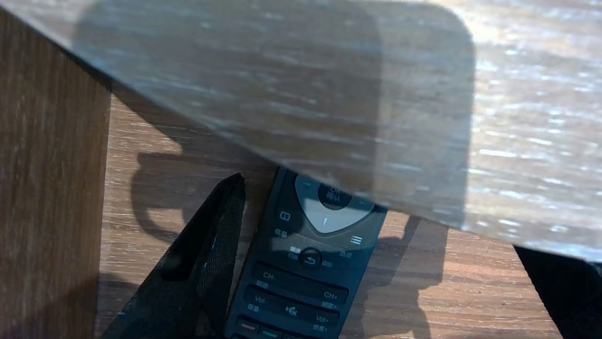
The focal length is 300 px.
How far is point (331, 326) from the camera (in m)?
0.128
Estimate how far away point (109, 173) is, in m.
0.136
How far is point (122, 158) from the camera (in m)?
0.136
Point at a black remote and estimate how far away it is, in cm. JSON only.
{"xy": [316, 234], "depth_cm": 12.2}
